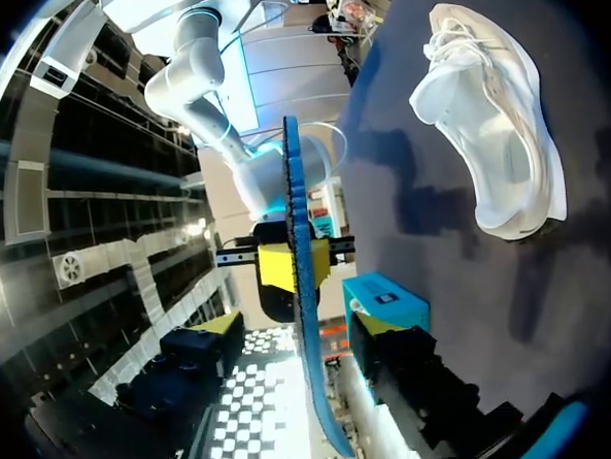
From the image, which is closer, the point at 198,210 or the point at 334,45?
the point at 334,45

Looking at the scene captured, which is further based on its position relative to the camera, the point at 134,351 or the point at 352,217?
the point at 134,351

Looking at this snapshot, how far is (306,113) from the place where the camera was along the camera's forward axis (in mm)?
2071

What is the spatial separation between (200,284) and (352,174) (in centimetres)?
564.5

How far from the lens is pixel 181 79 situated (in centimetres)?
31.7

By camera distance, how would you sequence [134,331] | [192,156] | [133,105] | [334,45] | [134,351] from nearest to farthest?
1. [334,45]
2. [134,351]
3. [134,331]
4. [133,105]
5. [192,156]

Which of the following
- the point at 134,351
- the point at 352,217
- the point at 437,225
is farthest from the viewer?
the point at 134,351

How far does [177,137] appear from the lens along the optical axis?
5018 millimetres

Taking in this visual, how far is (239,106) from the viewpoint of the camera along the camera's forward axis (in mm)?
1655

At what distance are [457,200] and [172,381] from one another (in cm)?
40.0

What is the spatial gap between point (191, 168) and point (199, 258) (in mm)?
2678

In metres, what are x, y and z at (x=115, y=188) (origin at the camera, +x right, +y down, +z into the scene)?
(-3.703, -0.822, 3.011)

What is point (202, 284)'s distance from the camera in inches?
212.79

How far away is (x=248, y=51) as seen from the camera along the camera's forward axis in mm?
1881

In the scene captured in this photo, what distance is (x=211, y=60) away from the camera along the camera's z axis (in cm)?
32.5

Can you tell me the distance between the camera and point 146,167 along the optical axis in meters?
3.84

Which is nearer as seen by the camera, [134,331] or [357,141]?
[357,141]

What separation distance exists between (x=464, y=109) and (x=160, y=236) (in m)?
5.34

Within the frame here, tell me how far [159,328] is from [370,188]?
4.86m

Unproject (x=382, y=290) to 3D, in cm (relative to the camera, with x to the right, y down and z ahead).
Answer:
(22.4, 17.5, 58.5)

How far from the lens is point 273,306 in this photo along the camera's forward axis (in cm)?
22.1

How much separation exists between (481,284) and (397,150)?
352 mm

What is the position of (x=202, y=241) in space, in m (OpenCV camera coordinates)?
(-3.063, 0.367, 5.982)
